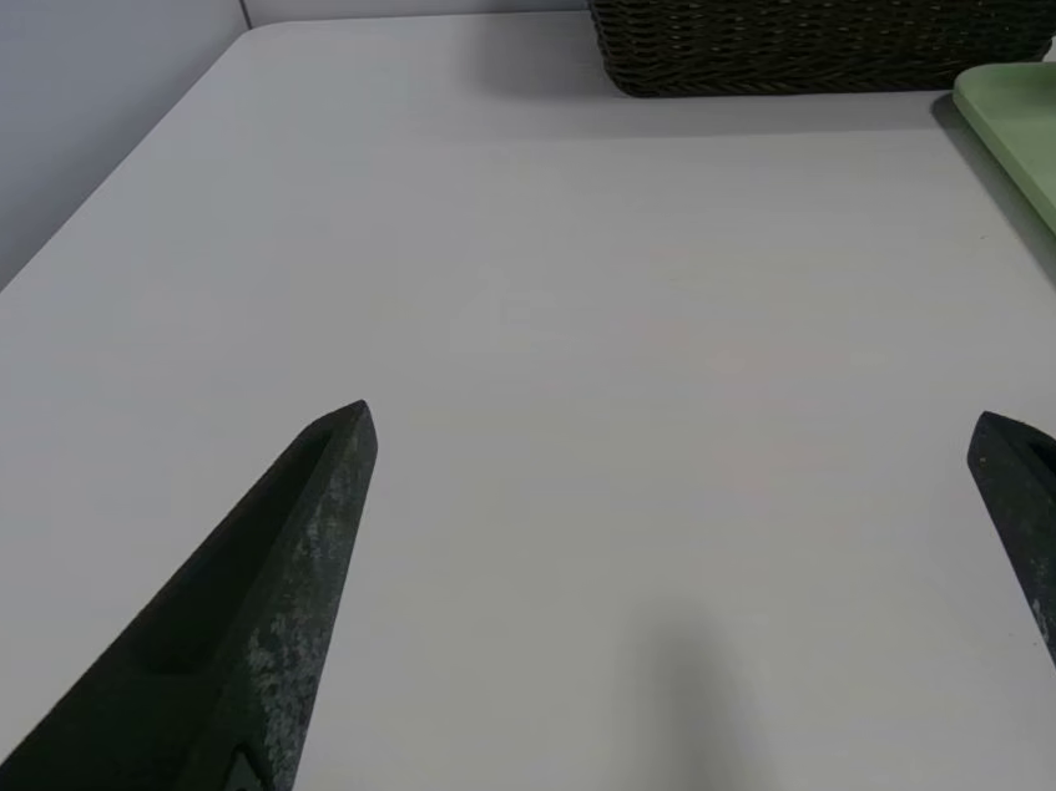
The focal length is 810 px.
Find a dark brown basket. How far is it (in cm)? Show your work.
Position in the image: (690, 47)
Endpoints: (601, 48), (1047, 48)
Apparent size = 1047 - 601 = 446 px
Actual size ≈ 23.4 cm
Distance from the camera = focal length * actual size / apparent size = 810 * 23.4 / 446 = 42.5 cm
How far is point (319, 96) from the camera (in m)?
0.464
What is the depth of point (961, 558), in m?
0.213
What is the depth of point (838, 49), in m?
0.412
